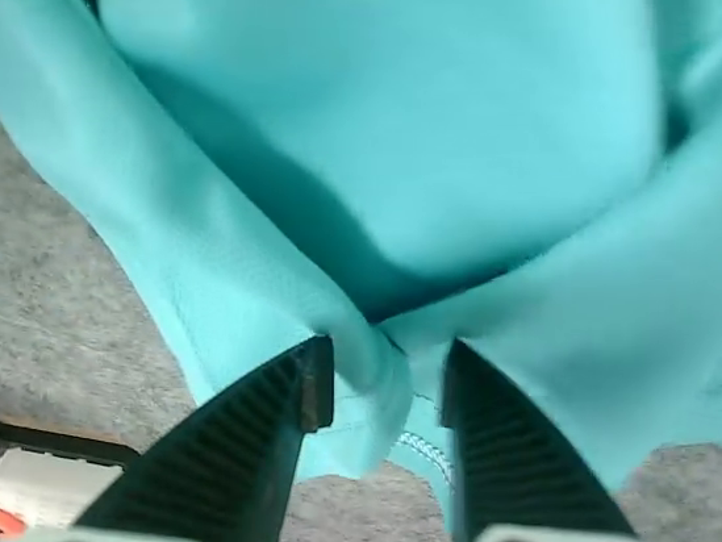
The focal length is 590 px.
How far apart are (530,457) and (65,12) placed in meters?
0.113

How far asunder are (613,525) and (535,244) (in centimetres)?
5.4

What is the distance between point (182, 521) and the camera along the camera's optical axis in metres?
0.082

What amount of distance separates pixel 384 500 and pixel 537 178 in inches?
5.83

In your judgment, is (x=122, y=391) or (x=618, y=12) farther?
(x=122, y=391)

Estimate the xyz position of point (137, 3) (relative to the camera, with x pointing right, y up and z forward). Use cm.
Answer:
(-4.0, 4.8, 10.8)

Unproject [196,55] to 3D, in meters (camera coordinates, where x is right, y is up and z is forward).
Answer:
(-0.031, 0.041, 0.112)

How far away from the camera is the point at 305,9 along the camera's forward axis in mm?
102

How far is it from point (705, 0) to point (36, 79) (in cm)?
11.9

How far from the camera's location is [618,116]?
9.8cm

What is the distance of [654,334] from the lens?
0.122 meters

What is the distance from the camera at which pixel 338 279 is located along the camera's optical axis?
0.439ft

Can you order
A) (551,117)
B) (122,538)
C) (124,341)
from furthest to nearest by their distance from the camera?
(124,341)
(551,117)
(122,538)

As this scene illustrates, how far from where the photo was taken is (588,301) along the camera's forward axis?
0.384 ft

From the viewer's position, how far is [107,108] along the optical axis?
0.118 meters

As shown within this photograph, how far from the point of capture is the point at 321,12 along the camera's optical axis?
0.333 ft

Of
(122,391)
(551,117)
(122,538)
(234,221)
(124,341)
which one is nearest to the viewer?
(122,538)

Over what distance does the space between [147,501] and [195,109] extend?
7.3cm

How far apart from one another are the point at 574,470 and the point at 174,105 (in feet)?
0.324

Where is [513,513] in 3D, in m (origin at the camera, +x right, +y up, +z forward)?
(0.021, -0.033, 0.081)

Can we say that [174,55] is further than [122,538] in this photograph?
Yes

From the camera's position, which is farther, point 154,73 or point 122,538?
point 154,73

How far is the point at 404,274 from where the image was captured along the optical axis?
0.419 ft
